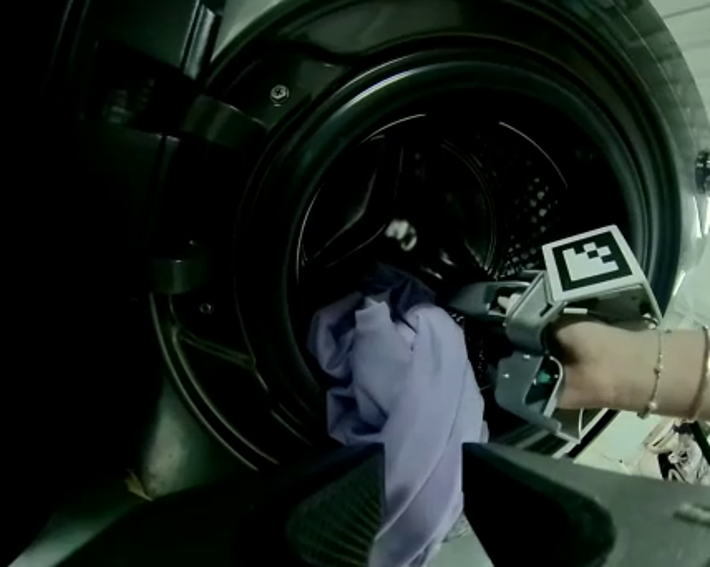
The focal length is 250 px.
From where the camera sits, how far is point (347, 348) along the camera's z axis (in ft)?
0.684

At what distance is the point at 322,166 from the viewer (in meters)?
0.144

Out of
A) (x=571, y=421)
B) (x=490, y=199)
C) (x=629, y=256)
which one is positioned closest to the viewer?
(x=629, y=256)

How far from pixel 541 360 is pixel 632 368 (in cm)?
6.9

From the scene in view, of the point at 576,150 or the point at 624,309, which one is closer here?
the point at 624,309

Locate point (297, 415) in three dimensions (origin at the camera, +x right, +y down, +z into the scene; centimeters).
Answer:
(-5.4, 11.1, 20.2)

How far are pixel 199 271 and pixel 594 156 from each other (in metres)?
0.304

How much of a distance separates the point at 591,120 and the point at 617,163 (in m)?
0.047

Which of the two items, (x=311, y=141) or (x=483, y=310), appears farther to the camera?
(x=483, y=310)

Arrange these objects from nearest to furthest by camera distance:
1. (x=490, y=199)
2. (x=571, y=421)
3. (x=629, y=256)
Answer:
(x=629, y=256) → (x=571, y=421) → (x=490, y=199)

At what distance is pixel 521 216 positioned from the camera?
18.55 inches

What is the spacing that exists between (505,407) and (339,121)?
22.4 cm

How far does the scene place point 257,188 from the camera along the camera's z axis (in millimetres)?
149

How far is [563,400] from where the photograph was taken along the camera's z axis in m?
0.131

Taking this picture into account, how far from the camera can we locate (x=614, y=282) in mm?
110

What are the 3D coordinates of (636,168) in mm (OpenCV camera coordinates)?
(233, -118, 126)

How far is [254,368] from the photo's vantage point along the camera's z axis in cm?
18.6

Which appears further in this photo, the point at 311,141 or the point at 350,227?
the point at 350,227

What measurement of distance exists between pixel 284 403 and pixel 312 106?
0.209 meters

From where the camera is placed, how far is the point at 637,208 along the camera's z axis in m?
0.135

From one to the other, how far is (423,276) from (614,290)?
51.5 centimetres

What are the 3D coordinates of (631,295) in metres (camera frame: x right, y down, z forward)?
(0.183, 0.001, 0.104)

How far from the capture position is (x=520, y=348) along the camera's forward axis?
15.9 centimetres
